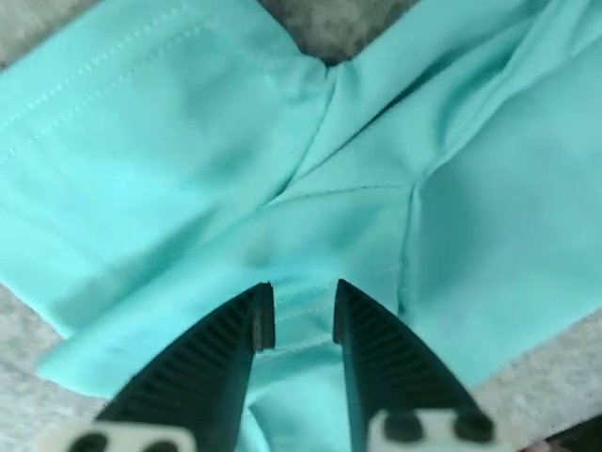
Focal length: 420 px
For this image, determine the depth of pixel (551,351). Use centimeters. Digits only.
20.0
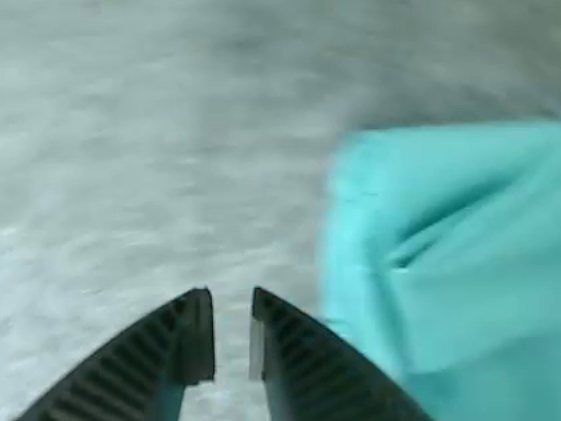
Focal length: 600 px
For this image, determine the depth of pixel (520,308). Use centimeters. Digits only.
19.6
